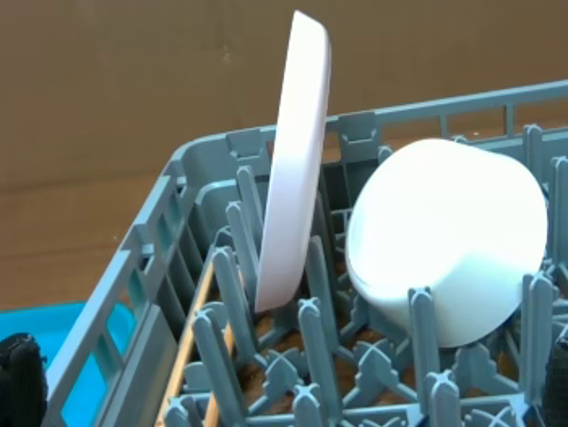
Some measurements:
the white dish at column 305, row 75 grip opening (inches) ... 0.9
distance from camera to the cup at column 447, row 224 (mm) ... 265
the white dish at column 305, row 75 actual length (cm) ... 15.3
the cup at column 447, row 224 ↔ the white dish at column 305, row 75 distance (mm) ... 103
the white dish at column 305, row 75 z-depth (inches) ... 10.3
